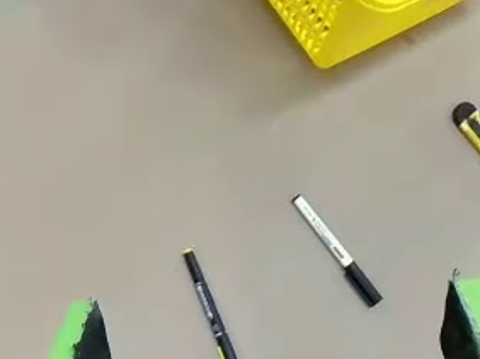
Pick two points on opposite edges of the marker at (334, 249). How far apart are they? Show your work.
Actual size ≈ 13.7 cm
Edge pixels: (295, 198), (376, 303)
Size in the image = √((376 − 295)² + (303 − 198)²) = 133 px
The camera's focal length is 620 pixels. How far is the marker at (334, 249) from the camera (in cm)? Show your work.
Depth = focal length × actual size ÷ size in the image = 620 × 13.7 ÷ 133 = 63.9 cm
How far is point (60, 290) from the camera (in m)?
0.545
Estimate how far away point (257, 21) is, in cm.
71.4
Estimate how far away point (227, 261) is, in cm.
58.8
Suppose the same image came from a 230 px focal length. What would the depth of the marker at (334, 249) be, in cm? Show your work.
Depth = focal length × actual size ÷ size in the image = 230 × 13.7 ÷ 133 = 23.7 cm
